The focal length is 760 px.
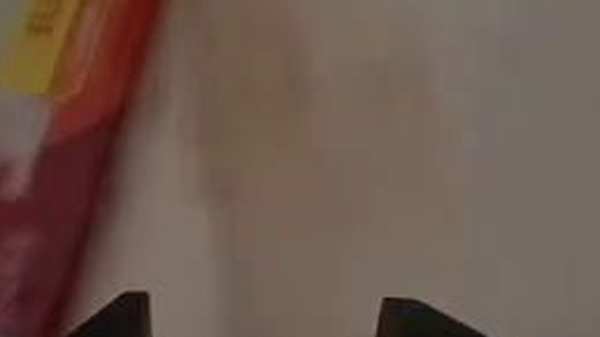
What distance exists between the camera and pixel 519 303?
0.13 metres

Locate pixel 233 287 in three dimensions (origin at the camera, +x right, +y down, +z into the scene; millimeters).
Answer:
(-13, 22, 139)

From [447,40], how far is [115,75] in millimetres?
67

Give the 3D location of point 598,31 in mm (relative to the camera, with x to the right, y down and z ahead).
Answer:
(54, -25, 147)

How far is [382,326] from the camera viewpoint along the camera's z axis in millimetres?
105

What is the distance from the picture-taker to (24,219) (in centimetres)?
14.3

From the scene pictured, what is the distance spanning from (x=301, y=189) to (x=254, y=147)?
13 mm

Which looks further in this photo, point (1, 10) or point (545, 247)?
point (1, 10)

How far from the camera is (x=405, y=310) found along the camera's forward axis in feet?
0.33

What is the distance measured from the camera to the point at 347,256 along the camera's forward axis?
13.8cm

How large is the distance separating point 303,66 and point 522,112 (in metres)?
0.04

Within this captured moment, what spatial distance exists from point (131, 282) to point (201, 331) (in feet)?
0.06

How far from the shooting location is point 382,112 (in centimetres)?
14.8

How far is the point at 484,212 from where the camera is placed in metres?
0.14

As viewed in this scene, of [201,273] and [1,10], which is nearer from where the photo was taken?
[201,273]

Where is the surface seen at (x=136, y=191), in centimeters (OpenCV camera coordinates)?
(-3.3, 0.5, 15.0)

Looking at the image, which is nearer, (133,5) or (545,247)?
(545,247)

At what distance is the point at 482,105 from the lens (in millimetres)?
145

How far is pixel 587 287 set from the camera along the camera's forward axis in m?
0.13

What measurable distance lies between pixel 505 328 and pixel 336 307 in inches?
1.11

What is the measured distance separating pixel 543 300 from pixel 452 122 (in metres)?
0.04
